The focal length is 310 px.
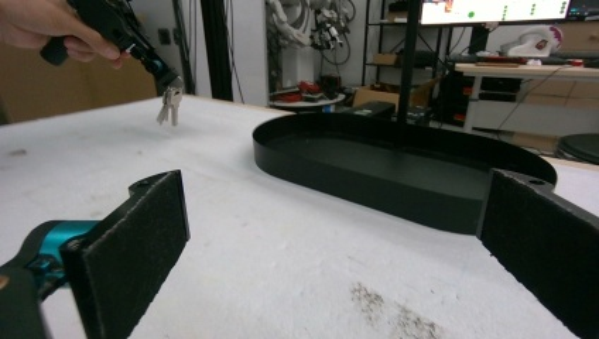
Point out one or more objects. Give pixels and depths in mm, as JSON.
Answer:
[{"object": "tray", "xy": [394, 173], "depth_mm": 316}]

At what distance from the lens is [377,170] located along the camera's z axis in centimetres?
32.1

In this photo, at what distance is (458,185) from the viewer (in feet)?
0.945

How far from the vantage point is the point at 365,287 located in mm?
179

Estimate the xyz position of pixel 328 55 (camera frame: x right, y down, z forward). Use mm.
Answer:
(320, -1233, 3338)

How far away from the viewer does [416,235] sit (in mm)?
223

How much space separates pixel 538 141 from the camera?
5.383ft

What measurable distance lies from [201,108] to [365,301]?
508mm

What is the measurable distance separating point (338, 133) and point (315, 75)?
314.1 cm

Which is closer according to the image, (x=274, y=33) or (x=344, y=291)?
(x=344, y=291)

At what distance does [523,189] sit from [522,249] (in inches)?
0.59

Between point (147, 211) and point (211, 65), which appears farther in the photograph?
point (211, 65)

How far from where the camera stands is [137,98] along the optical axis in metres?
1.916

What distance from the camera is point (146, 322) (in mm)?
161

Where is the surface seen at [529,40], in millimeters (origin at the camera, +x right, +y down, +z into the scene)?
(1061, -595, 1406)

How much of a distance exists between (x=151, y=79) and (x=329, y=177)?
2024 millimetres

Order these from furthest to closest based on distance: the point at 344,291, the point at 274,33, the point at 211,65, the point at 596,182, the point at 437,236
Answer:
the point at 274,33, the point at 211,65, the point at 596,182, the point at 437,236, the point at 344,291

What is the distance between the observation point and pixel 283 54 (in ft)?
10.232
